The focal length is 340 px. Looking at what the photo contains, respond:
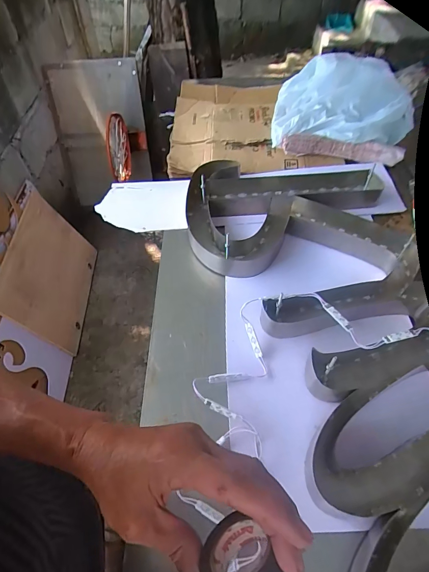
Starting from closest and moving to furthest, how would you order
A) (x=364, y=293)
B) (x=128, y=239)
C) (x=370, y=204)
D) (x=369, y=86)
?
1. (x=364, y=293)
2. (x=370, y=204)
3. (x=369, y=86)
4. (x=128, y=239)

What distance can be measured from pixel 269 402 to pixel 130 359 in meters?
1.007

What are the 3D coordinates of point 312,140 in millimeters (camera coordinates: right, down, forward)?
(252, -374, 880)

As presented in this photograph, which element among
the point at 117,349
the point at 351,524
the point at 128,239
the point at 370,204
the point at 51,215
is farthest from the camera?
the point at 128,239

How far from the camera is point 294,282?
680mm

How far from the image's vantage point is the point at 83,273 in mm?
1656

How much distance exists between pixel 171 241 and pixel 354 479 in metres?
0.544

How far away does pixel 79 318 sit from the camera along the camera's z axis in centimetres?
153.1

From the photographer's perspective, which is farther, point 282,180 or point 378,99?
point 378,99

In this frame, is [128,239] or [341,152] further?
[128,239]

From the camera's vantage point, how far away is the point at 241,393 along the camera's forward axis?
53.9cm

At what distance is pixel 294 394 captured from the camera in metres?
0.539

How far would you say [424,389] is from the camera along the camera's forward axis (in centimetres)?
53.0

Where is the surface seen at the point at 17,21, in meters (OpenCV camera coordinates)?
(-0.963, -1.289, 1.672)

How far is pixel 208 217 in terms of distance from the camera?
797 mm

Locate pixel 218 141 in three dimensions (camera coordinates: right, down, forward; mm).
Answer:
(12, -388, 924)

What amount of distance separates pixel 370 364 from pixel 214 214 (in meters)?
0.452

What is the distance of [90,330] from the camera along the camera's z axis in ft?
4.909

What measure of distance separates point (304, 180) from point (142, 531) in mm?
763

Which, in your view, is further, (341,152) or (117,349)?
(117,349)

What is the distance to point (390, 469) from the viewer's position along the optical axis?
474 mm

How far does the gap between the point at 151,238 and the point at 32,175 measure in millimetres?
621

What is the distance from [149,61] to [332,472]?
188.2cm
